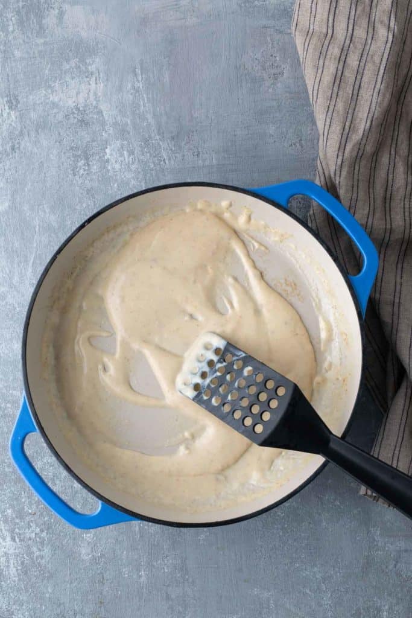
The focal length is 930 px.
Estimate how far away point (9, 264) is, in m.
0.86
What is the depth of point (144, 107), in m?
0.86
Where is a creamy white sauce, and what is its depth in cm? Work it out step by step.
Location: (149, 348)
Edge pixels: (166, 214), (174, 506)
Size in the image = √((174 - 166)² + (506 - 214)²) = 292 px
Physical size ≈ 26.2 cm
Distance from the camera = focal length · physical size / size in the image = 930 · 26.2 / 292 = 83.4 cm
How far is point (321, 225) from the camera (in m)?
0.83
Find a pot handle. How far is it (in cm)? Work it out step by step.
Location: (344, 222)
Edge pixels: (289, 181), (375, 276)
Size in the image = √((375 - 289)² + (276 - 181)²) = 128 px
Physical size ≈ 10.7 cm
Distance from the camera = focal length · physical size / size in the image = 930 · 10.7 / 128 = 77.7 cm
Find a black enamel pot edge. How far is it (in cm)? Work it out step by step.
Location: (34, 408)
Edge pixels: (148, 519), (216, 183)
Size in the image = √((216 - 148)² + (519 - 183)²) = 343 px
Physical size ≈ 28.8 cm
Distance from the camera = focal length · physical size / size in the image = 930 · 28.8 / 343 = 78.1 cm
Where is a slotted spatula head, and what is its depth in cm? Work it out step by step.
Location: (249, 395)
Edge pixels: (186, 355), (319, 443)
Size in the image = √((319 - 186)² + (443 - 355)²) = 159 px
Physical size ≈ 13.2 cm
Distance from the camera = focal length · physical size / size in the image = 930 · 13.2 / 159 = 77.2 cm
